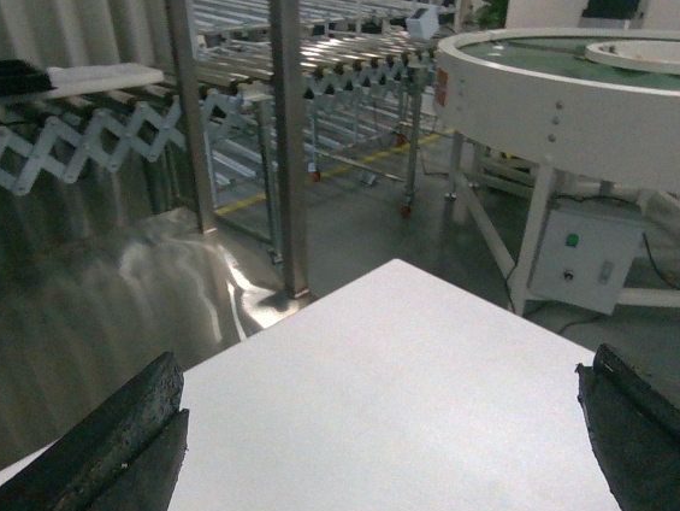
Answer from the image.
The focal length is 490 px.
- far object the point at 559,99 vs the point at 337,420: point at 559,99
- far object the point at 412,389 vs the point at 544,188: point at 544,188
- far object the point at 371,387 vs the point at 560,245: point at 560,245
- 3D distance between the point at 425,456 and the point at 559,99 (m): 1.308
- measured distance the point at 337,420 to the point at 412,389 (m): 0.081
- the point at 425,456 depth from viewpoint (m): 0.412
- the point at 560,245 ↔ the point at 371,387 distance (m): 1.326
